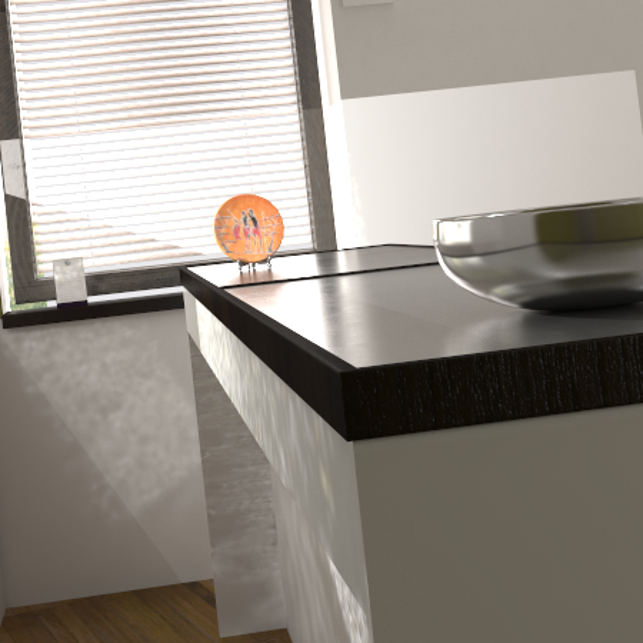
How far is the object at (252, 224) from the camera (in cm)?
323.3
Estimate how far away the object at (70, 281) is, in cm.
446.8
